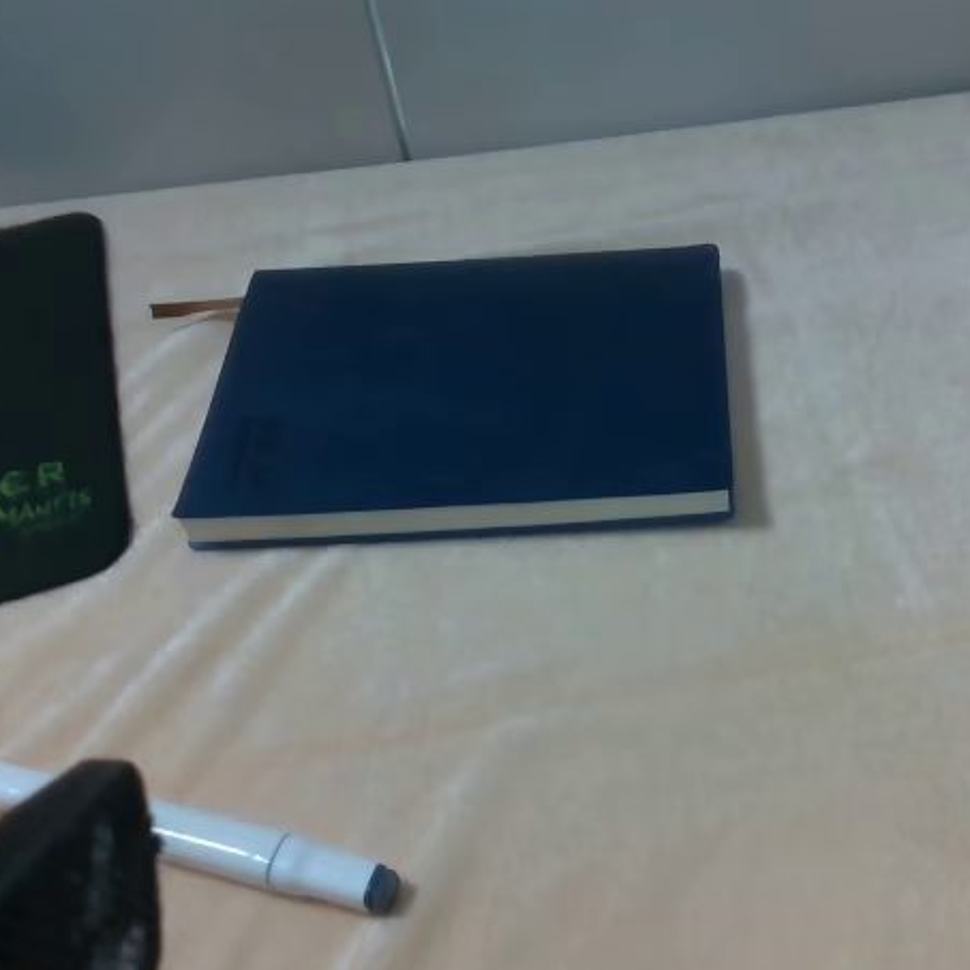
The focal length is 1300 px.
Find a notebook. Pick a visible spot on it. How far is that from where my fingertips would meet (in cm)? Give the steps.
Where the fingertips would meet: pixel (633, 840), depth: about 12.0 cm
Notebook: pixel (519, 395), depth: about 52.1 cm
Ahead = object depth - fingertip depth = 52.1 - 12.0 = 40.1 cm
Right of the fingertips: about -3.7 cm
Down from the fingertips: about -7.8 cm
Straight-line distance = sqrt(ahead^2 + right^2 + down^2) = sqrt(40.1^2 + (-3.7)^2 + (-7.8)^2) = 41.0 cm
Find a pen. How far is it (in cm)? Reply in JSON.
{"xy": [266, 857], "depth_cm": 39.2}
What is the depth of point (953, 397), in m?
0.52
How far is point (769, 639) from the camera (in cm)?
44.8
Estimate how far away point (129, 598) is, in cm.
48.8
